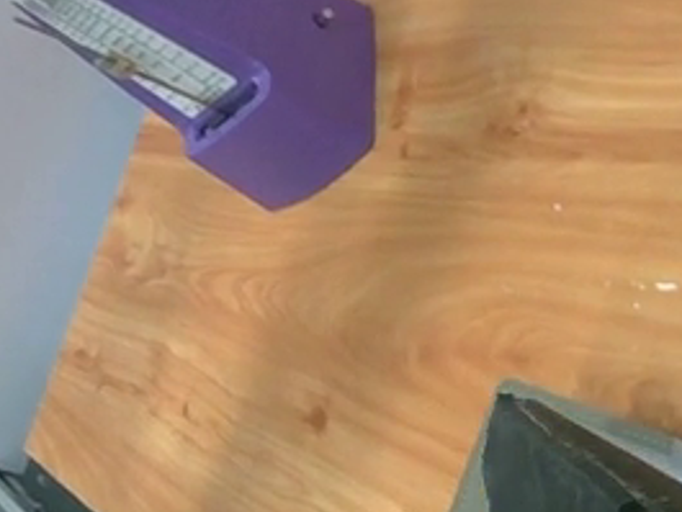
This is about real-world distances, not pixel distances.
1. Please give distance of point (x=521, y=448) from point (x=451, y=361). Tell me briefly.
Around 36 cm.
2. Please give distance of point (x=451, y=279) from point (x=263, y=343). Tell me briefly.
Around 14 cm.
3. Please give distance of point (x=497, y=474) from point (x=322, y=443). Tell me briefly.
Around 41 cm.
